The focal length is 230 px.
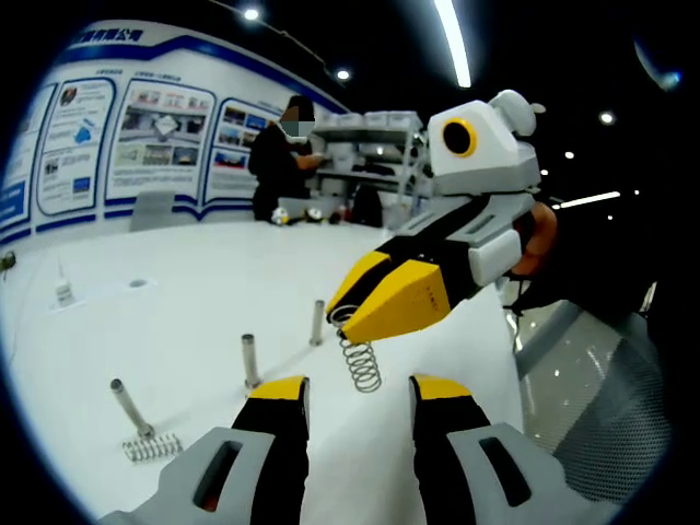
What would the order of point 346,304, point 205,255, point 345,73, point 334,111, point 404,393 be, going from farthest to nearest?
point 334,111 → point 345,73 → point 205,255 → point 404,393 → point 346,304

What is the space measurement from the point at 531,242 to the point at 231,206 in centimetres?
251.9

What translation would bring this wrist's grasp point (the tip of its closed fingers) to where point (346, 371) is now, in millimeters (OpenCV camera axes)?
(-13, 54, 122)

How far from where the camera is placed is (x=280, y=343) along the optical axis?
0.26m

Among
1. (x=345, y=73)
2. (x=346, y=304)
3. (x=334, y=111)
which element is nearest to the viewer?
(x=346, y=304)

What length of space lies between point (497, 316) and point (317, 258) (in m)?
0.50

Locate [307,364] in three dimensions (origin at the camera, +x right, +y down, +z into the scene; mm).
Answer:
(-52, 106, 236)

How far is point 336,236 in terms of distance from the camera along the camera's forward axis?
1.07 meters

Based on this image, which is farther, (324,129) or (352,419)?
(324,129)

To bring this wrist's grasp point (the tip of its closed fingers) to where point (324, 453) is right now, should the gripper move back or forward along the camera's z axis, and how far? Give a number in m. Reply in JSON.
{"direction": "forward", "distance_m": 0.019}

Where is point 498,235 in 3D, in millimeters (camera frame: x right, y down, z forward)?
(70, -16, 97)

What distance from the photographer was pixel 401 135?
2171 mm

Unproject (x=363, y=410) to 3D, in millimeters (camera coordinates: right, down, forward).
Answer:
(8, 131, 186)

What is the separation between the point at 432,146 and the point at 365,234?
45.51 inches

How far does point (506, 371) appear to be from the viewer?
0.25 m

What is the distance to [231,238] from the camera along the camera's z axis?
71.3 cm

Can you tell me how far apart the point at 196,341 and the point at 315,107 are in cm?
329.8

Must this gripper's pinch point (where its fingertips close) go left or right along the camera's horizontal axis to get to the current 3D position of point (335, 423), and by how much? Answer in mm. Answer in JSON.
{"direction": "left", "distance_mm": 20}

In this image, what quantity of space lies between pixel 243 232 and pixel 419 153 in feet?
8.26

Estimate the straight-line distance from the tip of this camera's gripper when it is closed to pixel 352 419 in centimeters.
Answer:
9.5

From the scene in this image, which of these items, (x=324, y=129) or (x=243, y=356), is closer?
(x=243, y=356)

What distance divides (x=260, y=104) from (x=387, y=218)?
1885mm

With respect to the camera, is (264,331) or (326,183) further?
(326,183)

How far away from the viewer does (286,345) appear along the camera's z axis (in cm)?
26.1

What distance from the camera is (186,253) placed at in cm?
49.7

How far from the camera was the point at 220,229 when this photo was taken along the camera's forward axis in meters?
0.83

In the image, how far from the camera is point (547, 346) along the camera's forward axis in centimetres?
25.5
